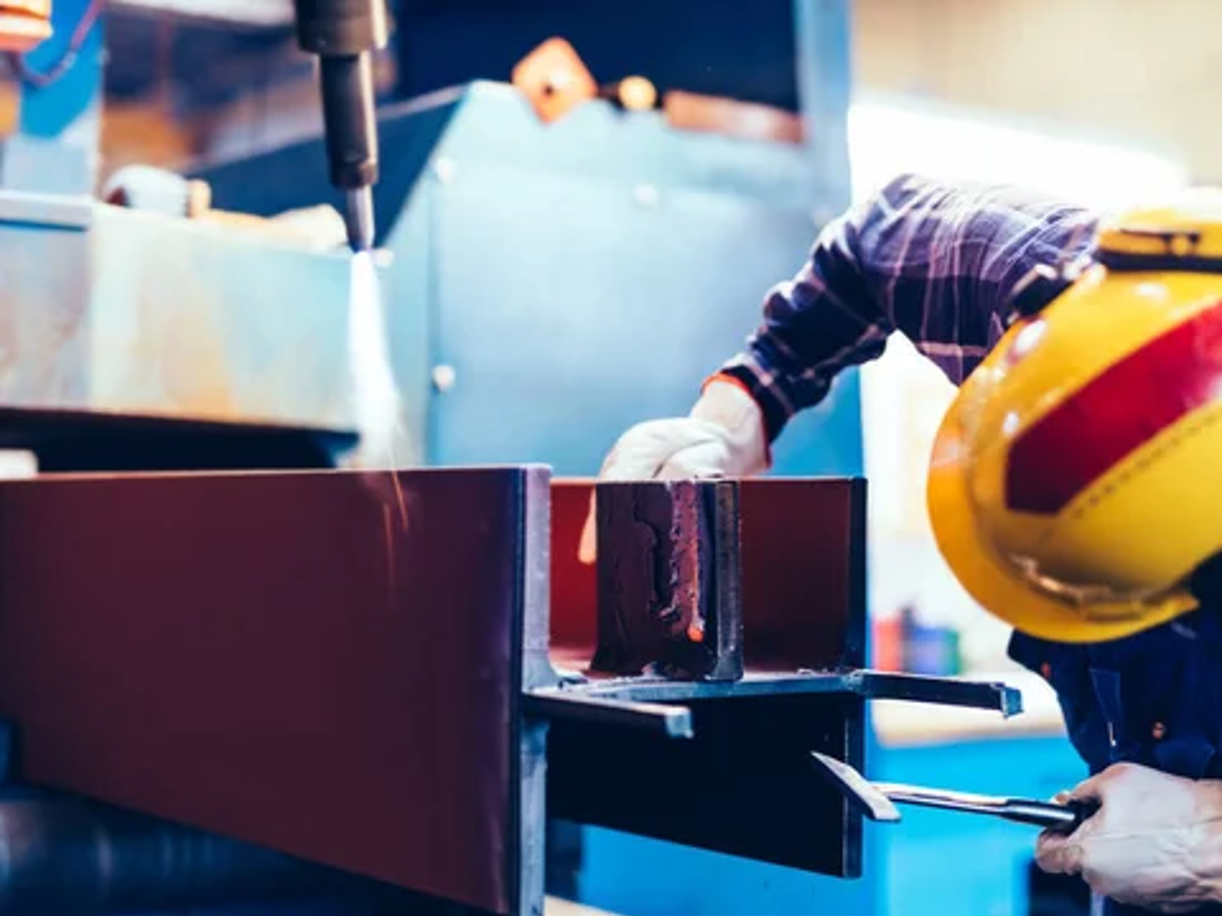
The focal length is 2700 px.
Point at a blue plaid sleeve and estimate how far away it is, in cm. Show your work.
Pixel: (902, 286)
Opposite edges: (734, 377), (1073, 207)
Size in pixels = √((1073 - 734)² + (377 - 207)²) = 379 px
Physical size ≈ 30.5 cm
Distance = focal length × physical size / size in pixels = 2700 × 30.5 / 379 = 217.3 cm
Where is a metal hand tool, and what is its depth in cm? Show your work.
Pixel: (948, 800)
Opposite edges: (823, 774), (1090, 815)
Size in pixels = √((1090 - 823)² + (815 - 774)²) = 270 px
Physical size ≈ 17.2 cm
Distance = focal length × physical size / size in pixels = 2700 × 17.2 / 270 = 172.0 cm
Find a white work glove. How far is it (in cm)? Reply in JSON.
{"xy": [1151, 840], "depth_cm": 177.4}
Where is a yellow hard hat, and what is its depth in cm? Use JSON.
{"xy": [1157, 423], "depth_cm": 149.8}
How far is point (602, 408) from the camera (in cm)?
253.6
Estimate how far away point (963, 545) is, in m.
1.59
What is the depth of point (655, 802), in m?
1.95
